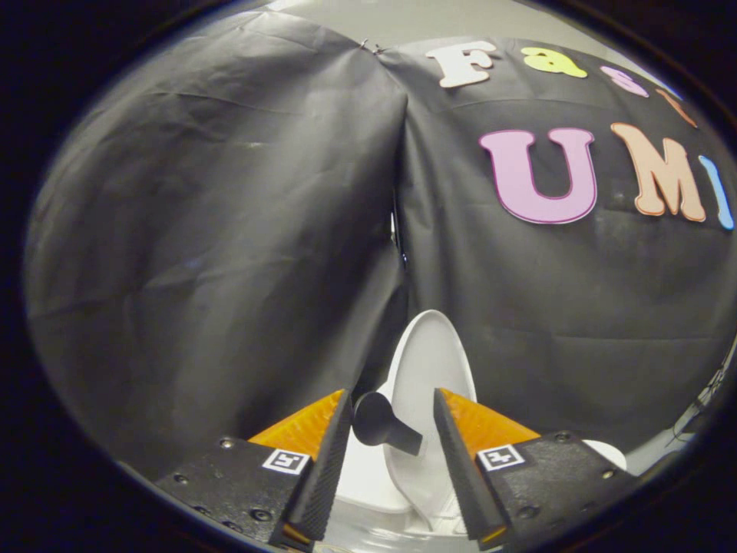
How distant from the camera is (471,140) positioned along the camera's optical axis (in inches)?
22.08

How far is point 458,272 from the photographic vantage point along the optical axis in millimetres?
597

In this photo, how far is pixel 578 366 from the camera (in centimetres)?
40.4

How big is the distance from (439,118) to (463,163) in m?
0.219

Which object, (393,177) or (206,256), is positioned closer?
(206,256)

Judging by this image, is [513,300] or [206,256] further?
[513,300]

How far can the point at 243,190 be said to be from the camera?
0.378 metres

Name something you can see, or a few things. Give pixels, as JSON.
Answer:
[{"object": "black knob-shaped handle", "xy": [378, 422]}, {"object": "white toilet lid", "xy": [431, 349]}]

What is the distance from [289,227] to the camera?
431 mm

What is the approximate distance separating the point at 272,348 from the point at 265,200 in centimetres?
30.2

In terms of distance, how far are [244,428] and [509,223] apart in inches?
30.95

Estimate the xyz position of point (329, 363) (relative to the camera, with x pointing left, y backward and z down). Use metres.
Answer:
(0.084, -0.480, 0.205)

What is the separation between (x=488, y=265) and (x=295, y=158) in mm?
522

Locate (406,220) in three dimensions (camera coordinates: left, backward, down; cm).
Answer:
(-9.4, -60.9, -16.3)

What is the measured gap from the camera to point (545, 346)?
46.7 centimetres

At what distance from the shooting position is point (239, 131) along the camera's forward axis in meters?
0.352

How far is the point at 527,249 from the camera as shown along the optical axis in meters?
0.498
